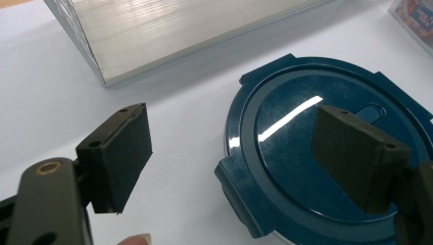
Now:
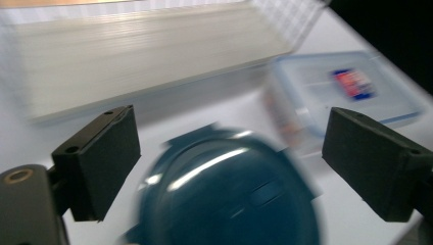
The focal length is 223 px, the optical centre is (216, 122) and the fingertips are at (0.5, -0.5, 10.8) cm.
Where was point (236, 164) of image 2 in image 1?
[327, 90]
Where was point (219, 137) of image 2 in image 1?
[301, 65]
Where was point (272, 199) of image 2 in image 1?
[378, 120]
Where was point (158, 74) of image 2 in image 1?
[218, 24]
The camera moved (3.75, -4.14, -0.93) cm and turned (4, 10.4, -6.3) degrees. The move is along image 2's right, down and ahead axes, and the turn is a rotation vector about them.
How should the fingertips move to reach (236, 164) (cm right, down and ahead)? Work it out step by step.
In image 1: (327, 90)
Lens distortion: small
With the camera's turn undone = (327, 90) rotated by (-4, -10.4, 6.3) degrees = (282, 117)
Parallax in y = 117 - 164 = -47 px
Pixels from centre = 117 - 122 = -5 px
Depth = (focal length × move down - pixels from centre × move ahead) / parallax = (223 × (-4.14) - (-5) × (-0.93)) / (-47) = (-923.22 - 4.65) / (-47) = -927.87 / (-47) = 19.7 cm
Right of the camera = (x - centre x) × depth / focal length = (236 - 216) × 19.7 / 223 = 1.8 cm
Down from the camera = (y - centre y) × depth / focal length = (164 - 122) × 19.7 / 223 = 3.7 cm
Offset = (right, down, depth) - fingertips = (1.8, 3.7, 19.7) - (0.5, -0.5, 10.8) = (1.3, 4.2, 8.9) cm
Would the fingertips close on that exact spot? no
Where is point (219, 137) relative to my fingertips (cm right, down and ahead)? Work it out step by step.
In image 1: (301, 65)
Lens distortion: small
With the camera's turn undone = (301, 65) rotated by (-4, -10.4, 6.3) degrees = (261, 91)
Parallax in y = 91 - 137 = -46 px
Pixels from centre = 91 - 122 = -31 px
Depth = (focal length × move down - pixels from centre × move ahead) / parallax = (223 × (-4.14) - (-31) × (-0.93)) / (-46) = (-923.22 - 28.83) / (-46) = -952.05 / (-46) = 20.7 cm
Right of the camera = (x - centre x) × depth / focal length = (219 - 216) × 20.7 / 223 = 0.3 cm
Down from the camera = (y - centre y) × depth / focal length = (137 - 122) × 20.7 / 223 = 1.4 cm
Offset = (right, down, depth) - fingertips = (0.3, 1.4, 20.7) - (0.5, -0.5, 10.8) = (-0.2, 1.9, 9.9) cm
Would the fingertips close on that exact spot? no
